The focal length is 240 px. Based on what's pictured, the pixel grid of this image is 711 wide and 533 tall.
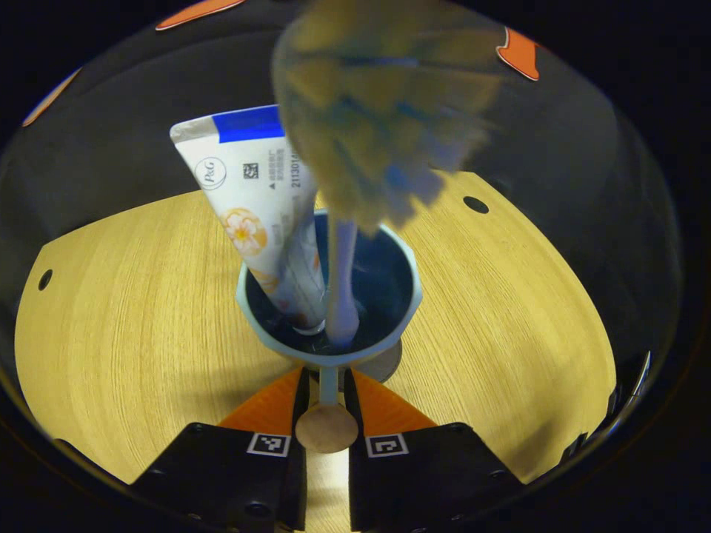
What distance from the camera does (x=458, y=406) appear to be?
0.217 meters

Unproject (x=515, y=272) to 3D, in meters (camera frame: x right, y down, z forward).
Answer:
(0.311, 0.010, 0.382)

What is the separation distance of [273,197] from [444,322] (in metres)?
0.292

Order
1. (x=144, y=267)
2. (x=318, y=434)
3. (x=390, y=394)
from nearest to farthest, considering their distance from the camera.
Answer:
(x=318, y=434)
(x=390, y=394)
(x=144, y=267)

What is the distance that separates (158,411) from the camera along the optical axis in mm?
149

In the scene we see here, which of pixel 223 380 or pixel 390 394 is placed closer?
pixel 390 394

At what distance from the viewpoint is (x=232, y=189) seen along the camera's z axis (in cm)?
5.8

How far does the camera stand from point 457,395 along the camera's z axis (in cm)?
22.7

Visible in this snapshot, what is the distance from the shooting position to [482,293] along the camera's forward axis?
0.337m

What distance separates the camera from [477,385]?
0.779 feet

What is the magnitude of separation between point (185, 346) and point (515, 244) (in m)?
0.627

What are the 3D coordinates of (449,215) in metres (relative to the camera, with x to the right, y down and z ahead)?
(0.197, -0.120, 0.456)

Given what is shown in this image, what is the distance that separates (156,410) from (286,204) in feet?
0.997

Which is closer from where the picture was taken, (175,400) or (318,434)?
(318,434)

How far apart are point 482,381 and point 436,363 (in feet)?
0.258

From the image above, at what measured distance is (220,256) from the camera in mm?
312

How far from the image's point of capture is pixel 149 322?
0.220 meters

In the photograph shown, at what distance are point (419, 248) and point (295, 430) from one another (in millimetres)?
349

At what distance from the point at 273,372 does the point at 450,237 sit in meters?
0.376

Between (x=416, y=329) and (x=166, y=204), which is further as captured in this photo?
(x=166, y=204)

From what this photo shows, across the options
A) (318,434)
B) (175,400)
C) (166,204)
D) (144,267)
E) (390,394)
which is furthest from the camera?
(166,204)

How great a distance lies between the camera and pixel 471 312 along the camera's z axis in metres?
0.310

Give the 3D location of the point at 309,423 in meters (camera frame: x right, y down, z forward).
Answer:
(-0.016, 0.073, 0.075)
